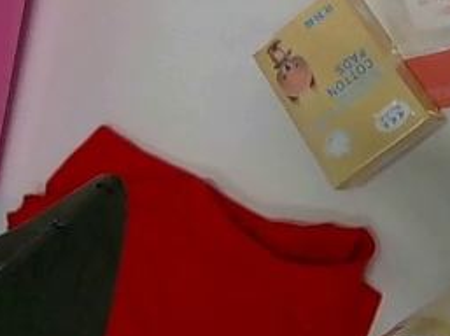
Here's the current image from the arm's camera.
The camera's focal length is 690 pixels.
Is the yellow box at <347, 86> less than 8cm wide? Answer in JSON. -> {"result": true}
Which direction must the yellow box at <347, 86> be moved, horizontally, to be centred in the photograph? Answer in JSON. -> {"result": "left"}
